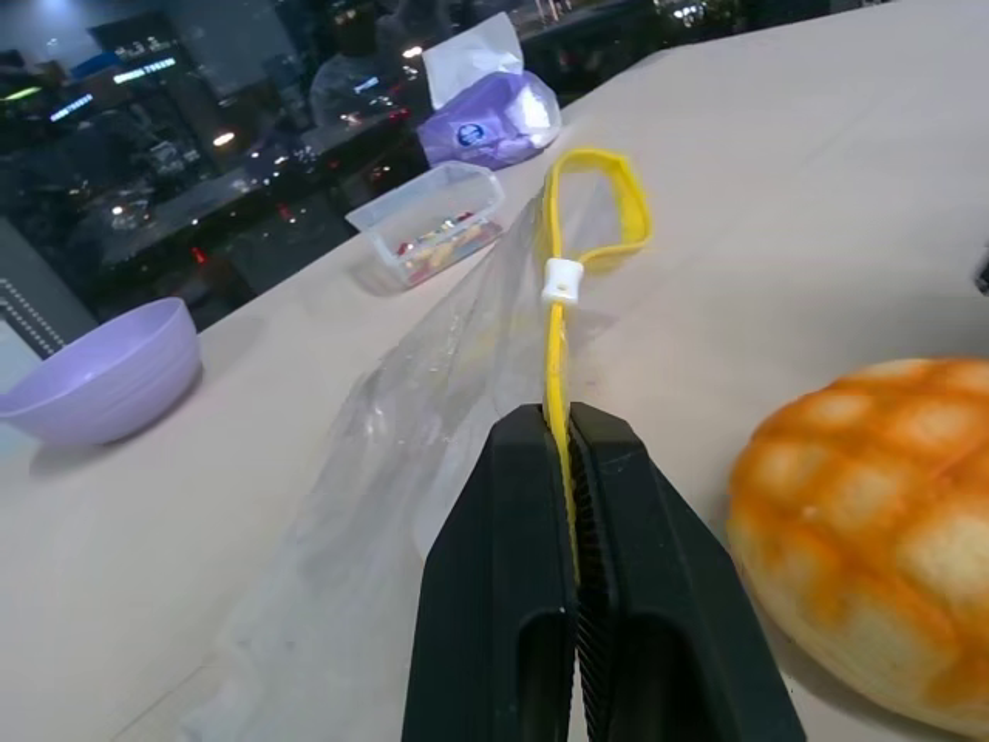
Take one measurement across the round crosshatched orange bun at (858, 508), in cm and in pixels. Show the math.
Physical span ≈ 7.5 cm
Endpoints: (858, 371), (858, 690)
Apparent span = 690 − 371 = 319 px
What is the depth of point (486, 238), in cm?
44.3
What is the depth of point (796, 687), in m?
0.13
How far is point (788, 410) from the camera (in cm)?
15.9
